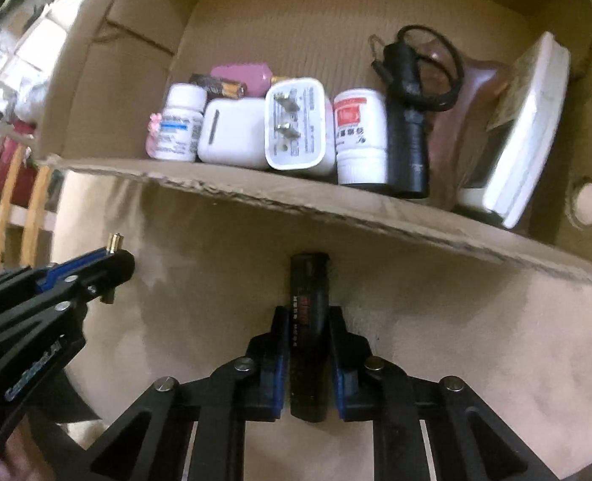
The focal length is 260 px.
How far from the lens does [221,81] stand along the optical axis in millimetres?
130

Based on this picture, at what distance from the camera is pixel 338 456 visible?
0.105 metres

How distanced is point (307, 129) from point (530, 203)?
131 mm

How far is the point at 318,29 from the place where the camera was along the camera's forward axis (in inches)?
4.92

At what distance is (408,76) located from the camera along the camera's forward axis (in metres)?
0.101

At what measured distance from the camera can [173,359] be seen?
0.441ft

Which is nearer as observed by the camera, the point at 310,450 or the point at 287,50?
the point at 310,450

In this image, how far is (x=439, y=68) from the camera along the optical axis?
101 mm

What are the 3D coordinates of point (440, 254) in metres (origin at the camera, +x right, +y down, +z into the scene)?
(0.070, 0.007, 0.113)

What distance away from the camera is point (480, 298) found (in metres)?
0.104

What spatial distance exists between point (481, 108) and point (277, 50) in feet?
0.422

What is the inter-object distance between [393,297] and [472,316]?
1.74 inches

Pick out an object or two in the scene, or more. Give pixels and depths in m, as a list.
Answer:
- blanket [480,358]: 0.098 m

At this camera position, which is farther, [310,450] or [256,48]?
[256,48]

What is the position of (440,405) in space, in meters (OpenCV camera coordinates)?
(0.040, 0.046, 0.054)

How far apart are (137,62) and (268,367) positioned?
0.671 feet

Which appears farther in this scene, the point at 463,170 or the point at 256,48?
the point at 256,48

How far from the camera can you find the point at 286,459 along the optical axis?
110 mm
